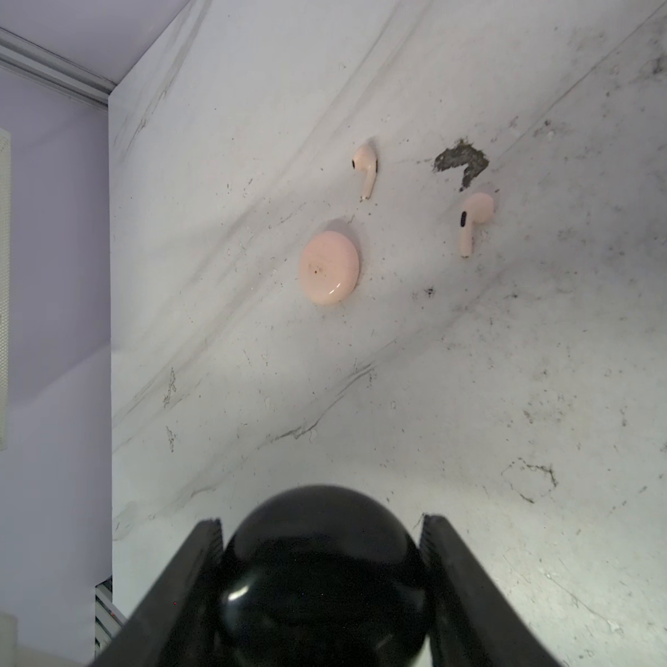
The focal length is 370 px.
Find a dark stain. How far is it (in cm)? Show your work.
Pixel: (460, 156)
Opposite edges: (445, 149), (475, 177)
Apparent size = sqrt((475 - 445)^2 + (177 - 149)^2) = 41 px
Physical size: about 2.5 cm
Distance = focal length * physical size / apparent size = 370 * 2.5 / 41 = 22.6 cm
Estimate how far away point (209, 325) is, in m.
0.388
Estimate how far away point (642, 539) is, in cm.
16.5
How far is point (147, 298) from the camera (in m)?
0.480
